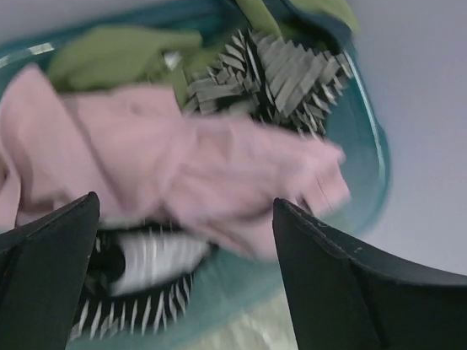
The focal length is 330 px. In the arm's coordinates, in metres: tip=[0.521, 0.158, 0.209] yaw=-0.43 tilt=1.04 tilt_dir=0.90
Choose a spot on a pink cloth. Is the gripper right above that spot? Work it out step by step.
Pink cloth: pixel (209, 173)
Spot straight below the gripper: (148, 202)
Error right in the image ≈ 0.049 m
Error up in the image ≈ 0.023 m
Image right, in the arm's axes = (cos(yaw), sin(yaw)) = (cos(-0.43), sin(-0.43)) = (0.909, -0.417)
Image up, in the arm's axes = (-sin(yaw), cos(yaw)) = (0.417, 0.909)
Move = error right × image right + error up × image up = 0.049 × (0.909, -0.417) + 0.023 × (0.417, 0.909) = (0.054, 0.000) m
Goal = tip + move = (0.521, 0.158) + (0.054, 0.000) = (0.575, 0.158) m
Distance to move = √(0.054² + 0.000²) = 0.054 m
Lined up (within 0.02 m)? 0.054 ≥ 0.02, so no
